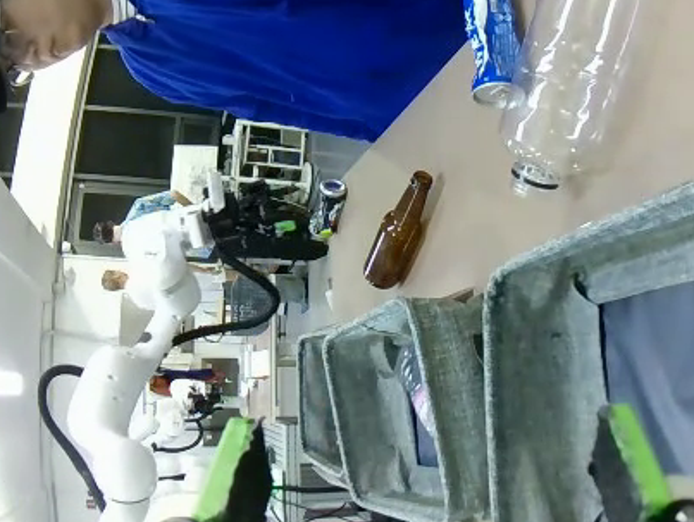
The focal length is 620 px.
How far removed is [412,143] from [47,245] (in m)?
5.12

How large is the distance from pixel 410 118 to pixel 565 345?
1.640 feet

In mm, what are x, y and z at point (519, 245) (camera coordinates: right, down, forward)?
(165, -15, 579)

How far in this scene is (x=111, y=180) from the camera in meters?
5.40

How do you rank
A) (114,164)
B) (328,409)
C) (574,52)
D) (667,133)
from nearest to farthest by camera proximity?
(667,133)
(574,52)
(328,409)
(114,164)

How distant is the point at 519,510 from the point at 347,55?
62.2 centimetres

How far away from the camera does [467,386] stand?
54.1 cm

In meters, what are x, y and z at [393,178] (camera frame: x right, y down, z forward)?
(0.069, -0.125, 0.930)

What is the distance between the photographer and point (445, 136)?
2.468 feet

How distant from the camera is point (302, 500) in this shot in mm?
2310

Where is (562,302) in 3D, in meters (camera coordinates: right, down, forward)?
(0.169, 0.033, 0.469)

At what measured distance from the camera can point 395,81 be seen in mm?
871

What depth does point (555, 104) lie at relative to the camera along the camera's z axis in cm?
52.4

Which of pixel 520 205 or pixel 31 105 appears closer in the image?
pixel 520 205

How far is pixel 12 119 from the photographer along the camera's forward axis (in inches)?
193.45

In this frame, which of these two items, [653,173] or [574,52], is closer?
[653,173]

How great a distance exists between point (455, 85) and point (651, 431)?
1.606ft

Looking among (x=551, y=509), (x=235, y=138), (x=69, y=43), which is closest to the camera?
(x=551, y=509)

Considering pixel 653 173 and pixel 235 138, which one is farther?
pixel 235 138

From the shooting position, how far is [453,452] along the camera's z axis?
52.2 cm

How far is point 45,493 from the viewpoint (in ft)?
15.33

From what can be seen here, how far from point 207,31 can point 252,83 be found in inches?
4.74

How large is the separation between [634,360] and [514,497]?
136mm
